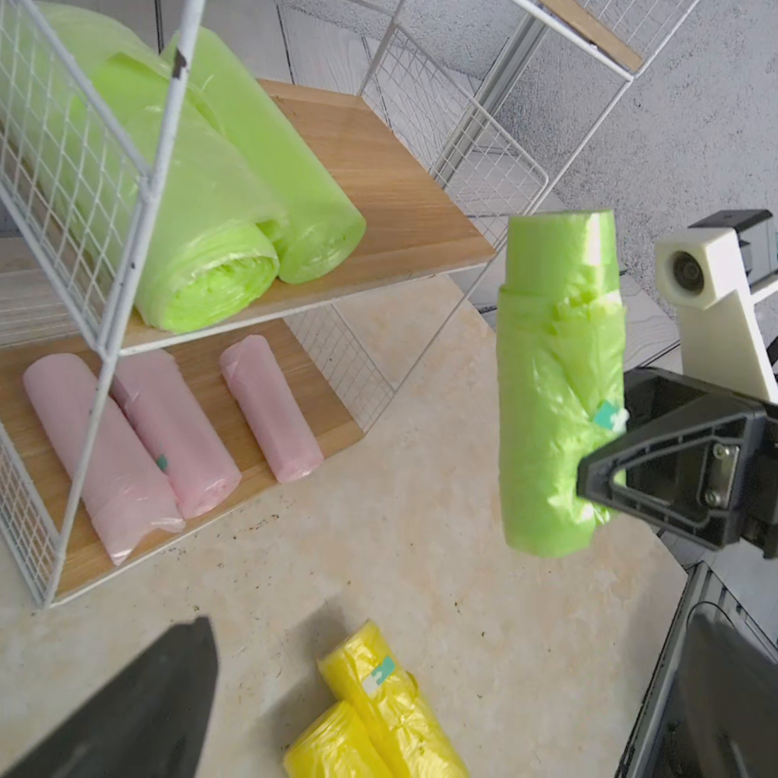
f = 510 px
If the yellow roll at x=367, y=680 were moved slightly rightward in the frame, would it get farther from the green roll at x=562, y=311 in the image? -> no
Scanning the camera image from right to left, does the yellow roll at x=367, y=680 show up earlier than the gripper? -> no
Would the green roll at x=562, y=311 lead if the green roll at x=562, y=311 and the yellow roll at x=367, y=680 got reeled in toward the camera together? -> yes
Suppose the gripper picks items starting from the bottom of the frame and working up. Which of the yellow roll at x=367, y=680 or the green roll at x=562, y=311 does it pick first? -> the yellow roll
Would the centre of the photo get closer to the green roll at x=562, y=311 if the green roll at x=562, y=311 were nudged slightly leftward? -> yes
Is the claim 'the green roll at x=562, y=311 is nearer the camera than the yellow roll at x=367, y=680' true? -> yes
